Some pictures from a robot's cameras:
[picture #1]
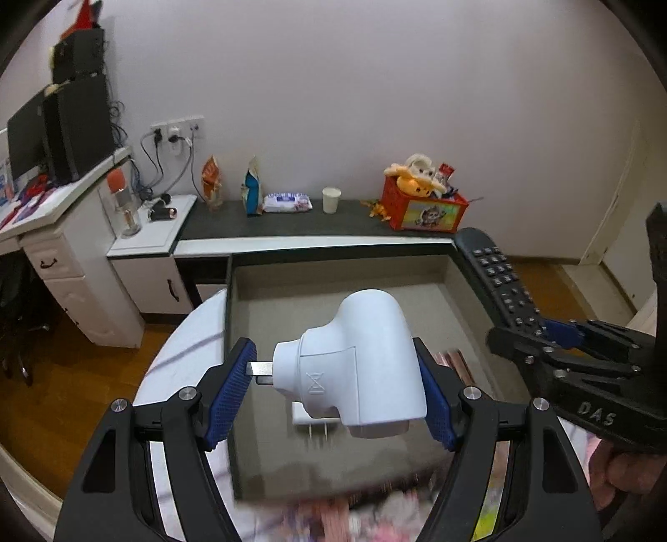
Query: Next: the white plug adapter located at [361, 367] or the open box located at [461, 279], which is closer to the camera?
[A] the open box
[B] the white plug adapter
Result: [B] the white plug adapter
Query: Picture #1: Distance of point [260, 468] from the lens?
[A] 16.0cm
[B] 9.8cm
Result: [A] 16.0cm
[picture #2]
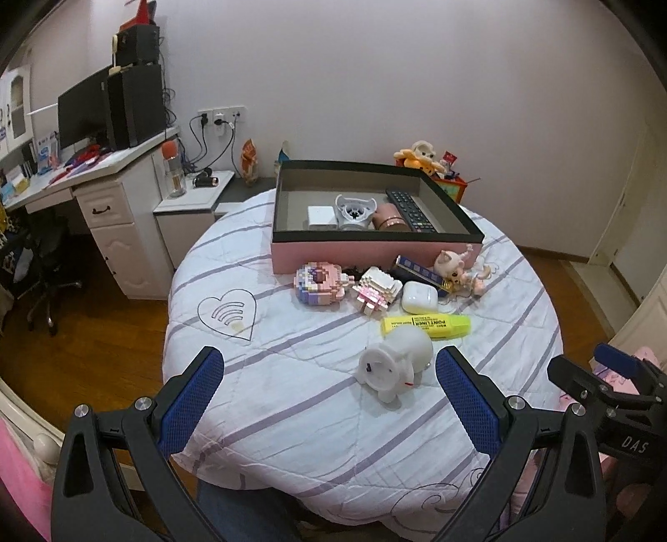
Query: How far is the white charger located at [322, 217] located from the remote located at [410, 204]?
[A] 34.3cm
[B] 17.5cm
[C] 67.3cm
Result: [B] 17.5cm
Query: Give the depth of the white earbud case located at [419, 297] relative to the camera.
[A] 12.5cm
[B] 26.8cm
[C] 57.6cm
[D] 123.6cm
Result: [B] 26.8cm
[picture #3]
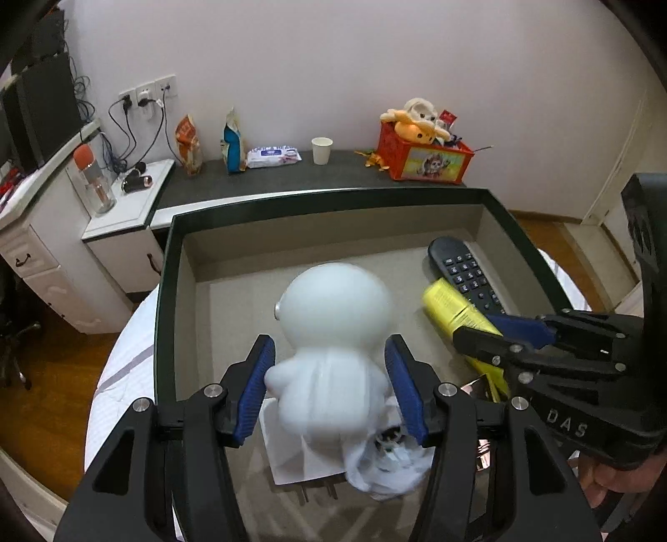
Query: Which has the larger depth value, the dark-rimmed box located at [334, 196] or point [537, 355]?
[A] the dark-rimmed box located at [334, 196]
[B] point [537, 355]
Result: [A] the dark-rimmed box located at [334, 196]
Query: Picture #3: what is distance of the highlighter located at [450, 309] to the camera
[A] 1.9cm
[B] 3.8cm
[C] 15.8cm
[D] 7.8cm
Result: [C] 15.8cm
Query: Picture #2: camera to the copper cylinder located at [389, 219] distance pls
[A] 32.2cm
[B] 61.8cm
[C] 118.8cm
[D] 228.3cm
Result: [A] 32.2cm
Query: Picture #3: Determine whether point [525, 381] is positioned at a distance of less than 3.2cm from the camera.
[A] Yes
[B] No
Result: [B] No
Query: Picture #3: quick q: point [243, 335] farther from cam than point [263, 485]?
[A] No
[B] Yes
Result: [B] Yes
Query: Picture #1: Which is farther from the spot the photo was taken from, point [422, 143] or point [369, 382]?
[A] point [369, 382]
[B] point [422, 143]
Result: [B] point [422, 143]
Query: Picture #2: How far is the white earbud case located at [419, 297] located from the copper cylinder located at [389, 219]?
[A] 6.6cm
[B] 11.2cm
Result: [B] 11.2cm
